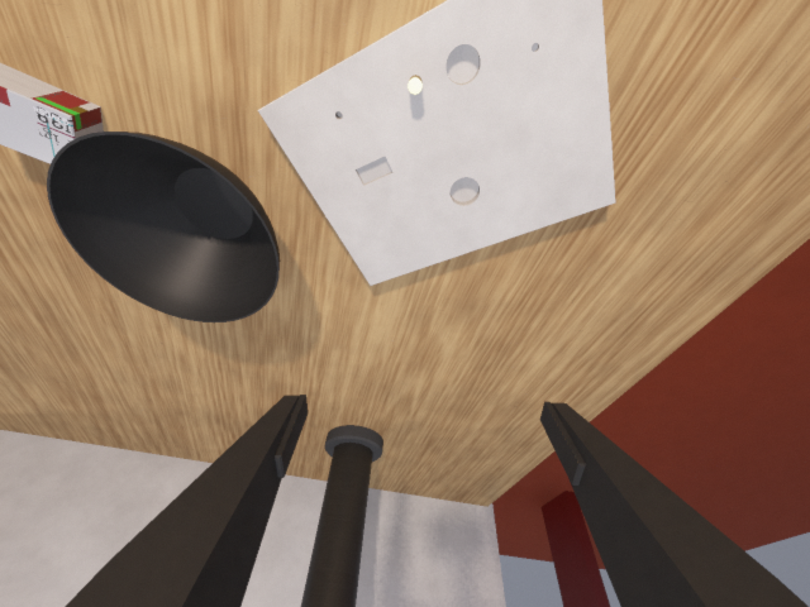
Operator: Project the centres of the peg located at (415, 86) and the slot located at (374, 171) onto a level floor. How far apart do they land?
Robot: Approx. 6 centimetres.
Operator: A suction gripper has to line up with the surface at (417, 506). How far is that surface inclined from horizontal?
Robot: Approx. 90 deg.
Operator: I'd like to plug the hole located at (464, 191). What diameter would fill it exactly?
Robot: Approx. 2 centimetres.
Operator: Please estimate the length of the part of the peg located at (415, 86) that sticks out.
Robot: Approx. 1 centimetre.
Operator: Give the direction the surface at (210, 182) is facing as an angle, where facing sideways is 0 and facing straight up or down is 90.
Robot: Approx. 90 deg.
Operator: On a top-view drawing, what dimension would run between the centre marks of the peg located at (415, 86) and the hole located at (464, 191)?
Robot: Approx. 8 centimetres.
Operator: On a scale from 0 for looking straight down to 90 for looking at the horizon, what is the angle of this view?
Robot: Approx. 41 deg.
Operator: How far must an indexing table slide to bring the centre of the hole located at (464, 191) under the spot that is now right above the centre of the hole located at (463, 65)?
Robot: Approx. 8 centimetres.
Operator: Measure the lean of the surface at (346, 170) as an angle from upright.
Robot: Approx. 90 deg.
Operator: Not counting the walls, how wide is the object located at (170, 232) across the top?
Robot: Approx. 15 centimetres.
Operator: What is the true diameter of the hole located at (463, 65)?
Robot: Approx. 2 centimetres.
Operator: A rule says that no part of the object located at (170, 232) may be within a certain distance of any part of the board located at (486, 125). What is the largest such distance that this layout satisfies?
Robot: Approx. 4 centimetres.
